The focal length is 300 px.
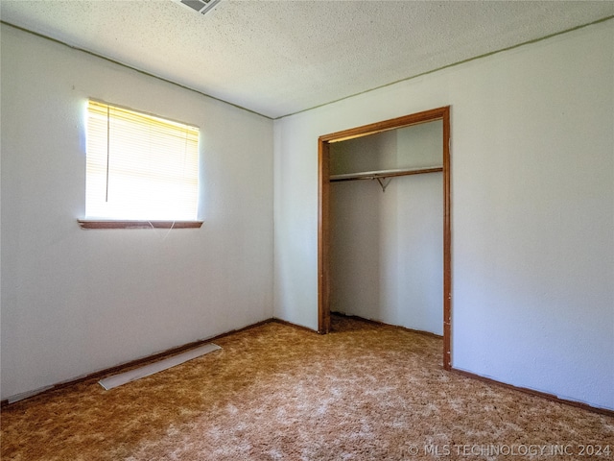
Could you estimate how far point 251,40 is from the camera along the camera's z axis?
2.12 metres

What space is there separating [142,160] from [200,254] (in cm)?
101

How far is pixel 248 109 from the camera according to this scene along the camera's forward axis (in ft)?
11.3

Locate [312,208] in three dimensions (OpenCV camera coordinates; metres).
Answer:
(0.06, -0.24, 3.41)

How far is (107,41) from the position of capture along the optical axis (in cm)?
214

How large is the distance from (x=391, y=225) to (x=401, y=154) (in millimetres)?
833

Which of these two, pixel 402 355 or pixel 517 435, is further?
pixel 402 355

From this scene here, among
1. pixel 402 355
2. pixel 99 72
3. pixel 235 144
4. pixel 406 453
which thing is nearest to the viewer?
pixel 406 453

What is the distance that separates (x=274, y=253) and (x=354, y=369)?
1736 millimetres

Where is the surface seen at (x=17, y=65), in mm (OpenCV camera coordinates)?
(-1903, -1082, 1990)

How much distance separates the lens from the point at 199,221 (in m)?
2.98

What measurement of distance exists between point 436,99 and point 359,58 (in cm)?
74

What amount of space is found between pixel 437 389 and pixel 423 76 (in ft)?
8.19

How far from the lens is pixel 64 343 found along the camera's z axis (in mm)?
2186

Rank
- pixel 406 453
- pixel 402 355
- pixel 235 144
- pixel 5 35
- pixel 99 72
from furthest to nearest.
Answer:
1. pixel 235 144
2. pixel 402 355
3. pixel 99 72
4. pixel 5 35
5. pixel 406 453

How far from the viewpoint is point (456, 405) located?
1981mm

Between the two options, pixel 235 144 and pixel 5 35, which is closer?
pixel 5 35

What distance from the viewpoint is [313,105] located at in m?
3.30

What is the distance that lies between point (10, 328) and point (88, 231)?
2.50 ft

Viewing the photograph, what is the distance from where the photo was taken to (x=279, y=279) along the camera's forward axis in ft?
12.3

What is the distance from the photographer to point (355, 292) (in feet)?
12.9

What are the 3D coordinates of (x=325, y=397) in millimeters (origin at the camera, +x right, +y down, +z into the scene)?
(129, 1149, 2088)
